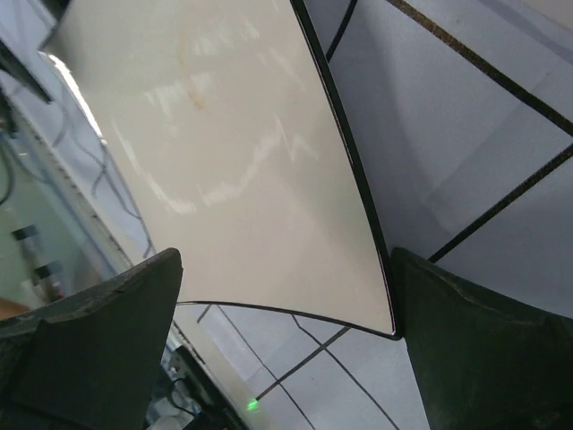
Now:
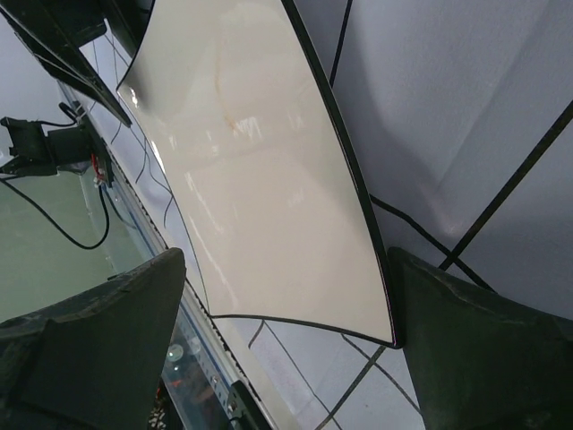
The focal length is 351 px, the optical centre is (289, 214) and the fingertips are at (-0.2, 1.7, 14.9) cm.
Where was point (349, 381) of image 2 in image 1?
[299, 359]
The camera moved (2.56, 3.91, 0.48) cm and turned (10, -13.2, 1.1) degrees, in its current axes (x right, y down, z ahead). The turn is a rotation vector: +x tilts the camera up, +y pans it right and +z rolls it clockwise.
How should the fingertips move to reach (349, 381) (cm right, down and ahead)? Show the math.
In image 1: (299, 359)
Lens distortion: small
With the camera's turn undone = (299, 359) rotated by (-10, 13.2, -1.1) degrees = (391, 444)
Shift in y = 444 − 381 = 63 px
Pixels from centre = 444 − 214 = 230 px
Depth = (focal length × move down − pixels from centre × move ahead) / shift = (351 × 3.91 − 230 × 0.48) / 63 = (1372.41 − 110.4) / 63 = 1262.01 / 63 = 20.0 cm
Right of the camera = (x − centre x) × depth / focal length = (349 − 289) × 20.0 / 351 = 3.4 cm
Down from the camera = (y − centre y) × depth / focal length = (381 − 214) × 20.0 / 351 = 9.5 cm
From the fingertips = (right, down, depth) − fingertips = (3.4, 9.5, 20.0) − (-0.2, 1.7, 14.9) = (3.6, 7.8, 5.1) cm
Would the fingertips close on that exact spot? no
